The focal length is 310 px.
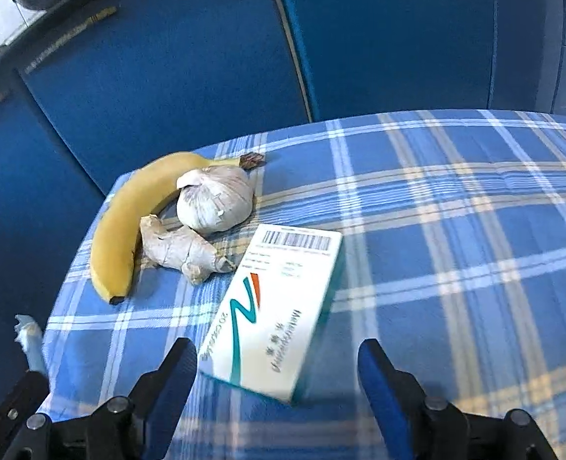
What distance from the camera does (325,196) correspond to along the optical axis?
20.3cm

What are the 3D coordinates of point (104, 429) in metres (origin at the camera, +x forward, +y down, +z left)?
(0.056, 0.050, 0.046)

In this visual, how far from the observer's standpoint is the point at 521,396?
0.298ft

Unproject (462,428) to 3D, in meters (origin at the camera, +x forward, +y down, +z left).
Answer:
(0.057, 0.050, -0.048)

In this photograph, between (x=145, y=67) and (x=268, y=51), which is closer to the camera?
(x=145, y=67)

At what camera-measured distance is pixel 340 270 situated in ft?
0.533

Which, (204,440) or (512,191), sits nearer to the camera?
(204,440)

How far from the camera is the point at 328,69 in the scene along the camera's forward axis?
44.2cm

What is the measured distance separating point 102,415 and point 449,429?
94mm

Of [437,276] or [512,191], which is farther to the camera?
[512,191]

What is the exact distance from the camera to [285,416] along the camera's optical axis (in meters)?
0.119

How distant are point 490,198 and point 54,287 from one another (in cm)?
75.4

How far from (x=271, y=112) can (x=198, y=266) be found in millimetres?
364

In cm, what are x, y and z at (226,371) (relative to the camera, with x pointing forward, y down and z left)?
(12.1, 6.1, 2.5)

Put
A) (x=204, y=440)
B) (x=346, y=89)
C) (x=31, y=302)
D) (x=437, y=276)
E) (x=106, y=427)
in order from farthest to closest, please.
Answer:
1. (x=31, y=302)
2. (x=346, y=89)
3. (x=437, y=276)
4. (x=204, y=440)
5. (x=106, y=427)

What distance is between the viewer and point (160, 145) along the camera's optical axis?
1.449 feet

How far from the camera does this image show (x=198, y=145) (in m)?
0.465

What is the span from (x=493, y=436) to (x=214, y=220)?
0.180m

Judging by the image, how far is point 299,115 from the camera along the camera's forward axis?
1.592 feet

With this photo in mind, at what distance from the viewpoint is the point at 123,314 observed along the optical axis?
182mm

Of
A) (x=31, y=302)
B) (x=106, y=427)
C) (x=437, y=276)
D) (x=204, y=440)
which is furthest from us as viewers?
(x=31, y=302)

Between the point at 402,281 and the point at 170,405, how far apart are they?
124mm

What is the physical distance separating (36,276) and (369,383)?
2.262 ft
